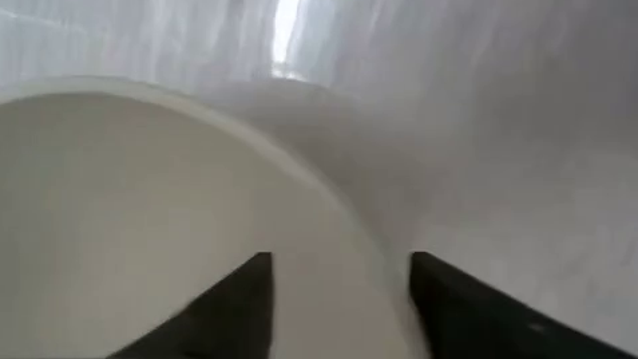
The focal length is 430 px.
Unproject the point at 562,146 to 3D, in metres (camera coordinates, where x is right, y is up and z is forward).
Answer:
(0.078, 0.010, 0.143)

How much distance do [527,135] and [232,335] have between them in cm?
11.9

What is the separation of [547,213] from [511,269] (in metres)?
0.023

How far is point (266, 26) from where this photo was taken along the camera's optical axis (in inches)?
5.96

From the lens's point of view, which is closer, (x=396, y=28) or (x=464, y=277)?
(x=464, y=277)

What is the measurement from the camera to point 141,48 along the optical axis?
0.531ft

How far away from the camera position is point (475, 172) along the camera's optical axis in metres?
0.150

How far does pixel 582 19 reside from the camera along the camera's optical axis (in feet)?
0.439

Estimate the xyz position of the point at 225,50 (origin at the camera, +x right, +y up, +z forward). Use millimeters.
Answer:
(-34, 46, 156)

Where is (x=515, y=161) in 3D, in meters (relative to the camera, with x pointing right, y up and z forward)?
(0.065, 0.006, 0.147)

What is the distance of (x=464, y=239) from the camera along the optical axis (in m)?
0.156

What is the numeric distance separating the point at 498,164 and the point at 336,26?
0.071m

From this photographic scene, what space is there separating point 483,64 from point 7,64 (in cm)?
18.5

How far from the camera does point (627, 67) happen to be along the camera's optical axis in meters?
0.134

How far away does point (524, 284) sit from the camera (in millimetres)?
156

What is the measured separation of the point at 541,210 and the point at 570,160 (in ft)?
0.062

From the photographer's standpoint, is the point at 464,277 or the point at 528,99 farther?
the point at 528,99

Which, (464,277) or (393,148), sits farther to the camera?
(393,148)

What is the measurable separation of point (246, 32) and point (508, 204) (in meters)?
0.108

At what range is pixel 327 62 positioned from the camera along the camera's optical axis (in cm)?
15.1

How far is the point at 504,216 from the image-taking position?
0.497 ft
